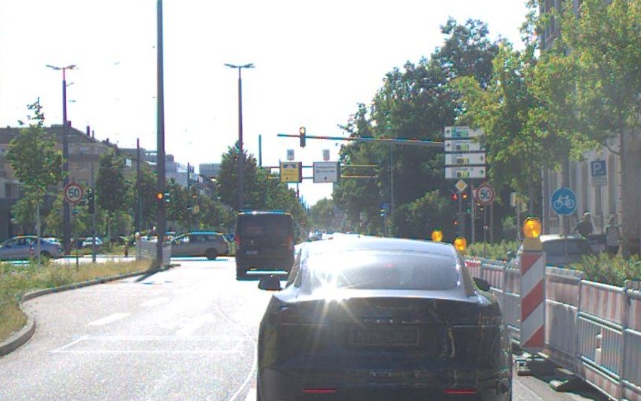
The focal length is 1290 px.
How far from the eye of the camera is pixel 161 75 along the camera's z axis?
58343 mm

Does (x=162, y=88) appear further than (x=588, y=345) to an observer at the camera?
Yes

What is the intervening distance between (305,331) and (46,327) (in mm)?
12207

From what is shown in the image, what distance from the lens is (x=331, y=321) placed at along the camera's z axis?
8988 millimetres

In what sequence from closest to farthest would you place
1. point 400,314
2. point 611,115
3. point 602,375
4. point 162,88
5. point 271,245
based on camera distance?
point 400,314 < point 602,375 < point 611,115 < point 271,245 < point 162,88

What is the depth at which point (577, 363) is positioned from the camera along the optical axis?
1292 cm

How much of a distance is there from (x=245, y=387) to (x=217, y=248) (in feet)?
199

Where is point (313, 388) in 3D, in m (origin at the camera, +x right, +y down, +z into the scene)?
(-0.05, 1.23, 8.85)

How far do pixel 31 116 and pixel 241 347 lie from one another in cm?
3032

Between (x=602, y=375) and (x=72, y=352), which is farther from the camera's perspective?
(x=72, y=352)

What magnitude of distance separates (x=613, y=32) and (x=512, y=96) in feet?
40.4

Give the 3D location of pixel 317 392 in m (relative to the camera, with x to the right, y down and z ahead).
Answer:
(-0.02, 1.28, 8.99)

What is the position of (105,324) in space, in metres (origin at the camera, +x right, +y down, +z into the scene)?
(-3.48, 1.92, 21.07)

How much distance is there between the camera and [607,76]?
26.2 meters

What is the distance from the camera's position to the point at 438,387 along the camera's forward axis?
349 inches

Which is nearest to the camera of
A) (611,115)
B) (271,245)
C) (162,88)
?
(611,115)

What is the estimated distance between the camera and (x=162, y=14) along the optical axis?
58408 millimetres

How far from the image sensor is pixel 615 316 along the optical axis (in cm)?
1119

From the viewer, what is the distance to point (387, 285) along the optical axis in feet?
29.9

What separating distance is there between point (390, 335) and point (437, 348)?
0.34m

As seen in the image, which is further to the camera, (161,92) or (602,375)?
(161,92)

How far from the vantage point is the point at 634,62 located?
25.5m

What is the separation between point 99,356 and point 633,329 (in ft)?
24.6
